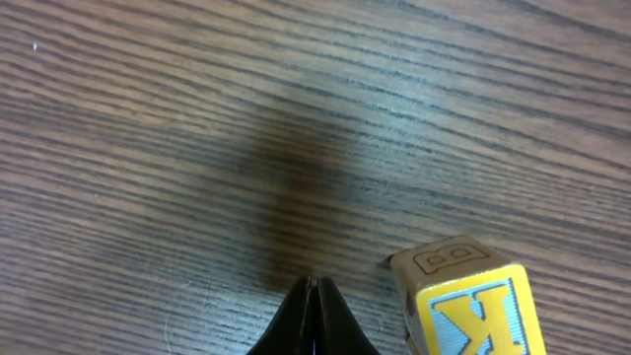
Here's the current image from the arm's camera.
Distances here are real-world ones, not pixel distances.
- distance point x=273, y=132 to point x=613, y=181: 12 centimeters
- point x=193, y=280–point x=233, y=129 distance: 6 centimeters
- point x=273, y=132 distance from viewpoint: 11 centimeters
